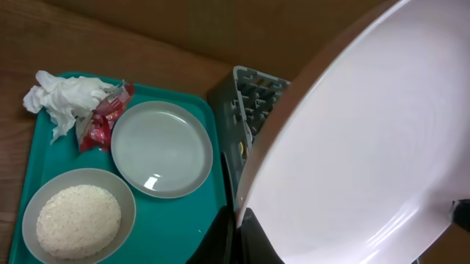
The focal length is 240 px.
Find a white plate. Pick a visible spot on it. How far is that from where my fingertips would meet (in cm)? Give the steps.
Where the fingertips would meet: pixel (233, 216), depth ~ 9.5 cm
White plate: pixel (160, 141), depth ~ 44.6 cm
Forward = object depth - fingertip depth = 44.6 - 9.5 = 35.1 cm
Right of the fingertips ~ -14.0 cm
Down from the fingertips ~ -1.6 cm
Total distance = sqrt(forward**2 + right**2 + down**2) = sqrt(35.1**2 + (-14.0)**2 + (-1.6)**2) = 37.8 cm
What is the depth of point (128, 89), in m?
0.39
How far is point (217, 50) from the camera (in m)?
0.61
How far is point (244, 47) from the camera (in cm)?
61.5
